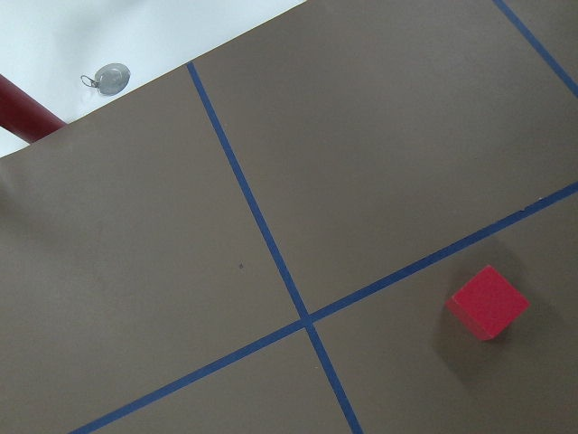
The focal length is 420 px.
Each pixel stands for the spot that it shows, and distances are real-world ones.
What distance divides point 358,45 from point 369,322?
1.188 feet

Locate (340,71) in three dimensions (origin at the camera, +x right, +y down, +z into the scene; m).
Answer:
(0.068, -0.195, 0.557)

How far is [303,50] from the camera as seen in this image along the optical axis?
22.71 inches

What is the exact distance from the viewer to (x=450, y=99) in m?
0.52

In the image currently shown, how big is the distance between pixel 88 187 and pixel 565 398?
610 millimetres

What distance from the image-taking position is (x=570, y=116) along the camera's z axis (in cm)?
48.6

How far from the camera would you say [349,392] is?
44.1 centimetres

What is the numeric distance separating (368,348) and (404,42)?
0.39 m

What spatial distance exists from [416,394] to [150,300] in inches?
12.61

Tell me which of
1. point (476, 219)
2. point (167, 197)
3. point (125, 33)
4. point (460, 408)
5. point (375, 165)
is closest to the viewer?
point (460, 408)

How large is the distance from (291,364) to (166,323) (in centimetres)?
15.7

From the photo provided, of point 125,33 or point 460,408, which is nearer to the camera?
point 460,408

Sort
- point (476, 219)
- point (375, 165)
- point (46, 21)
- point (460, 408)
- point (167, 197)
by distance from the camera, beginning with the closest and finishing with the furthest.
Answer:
point (460, 408) → point (476, 219) → point (375, 165) → point (167, 197) → point (46, 21)

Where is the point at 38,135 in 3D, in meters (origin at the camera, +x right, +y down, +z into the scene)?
(-0.377, -0.126, 0.630)

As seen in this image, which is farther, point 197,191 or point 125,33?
point 125,33

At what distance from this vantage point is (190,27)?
66.4 cm

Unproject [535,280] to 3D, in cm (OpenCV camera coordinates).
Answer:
(25.9, 6.5, 44.1)

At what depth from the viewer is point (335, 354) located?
455mm

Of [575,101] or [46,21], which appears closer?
[575,101]

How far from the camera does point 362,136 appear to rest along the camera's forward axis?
52.4 cm

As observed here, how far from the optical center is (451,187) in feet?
1.59

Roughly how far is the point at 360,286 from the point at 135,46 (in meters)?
0.52

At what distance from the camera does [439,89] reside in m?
0.52
